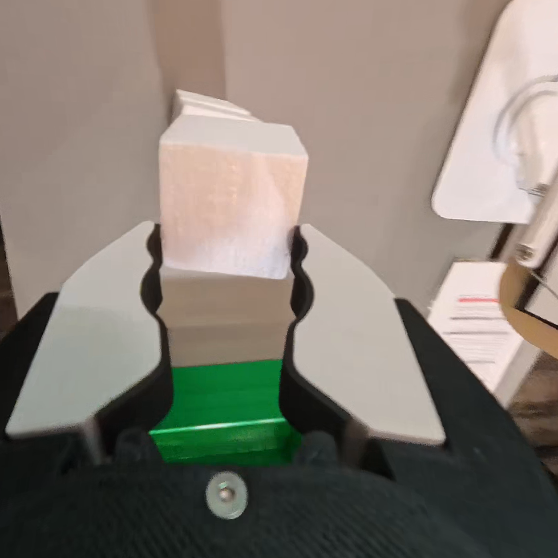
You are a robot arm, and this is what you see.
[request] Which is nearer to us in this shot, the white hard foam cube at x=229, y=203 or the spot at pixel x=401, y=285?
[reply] The white hard foam cube at x=229, y=203, I think.
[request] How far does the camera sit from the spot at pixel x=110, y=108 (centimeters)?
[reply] Approximately 29.2 centimeters.
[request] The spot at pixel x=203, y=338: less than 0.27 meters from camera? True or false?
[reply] false
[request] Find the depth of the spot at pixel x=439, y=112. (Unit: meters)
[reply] I'd estimate 0.389 meters.
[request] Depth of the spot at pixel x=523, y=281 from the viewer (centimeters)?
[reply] Around 34.3 centimeters.
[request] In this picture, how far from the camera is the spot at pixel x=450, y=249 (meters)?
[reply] That's 0.493 meters.
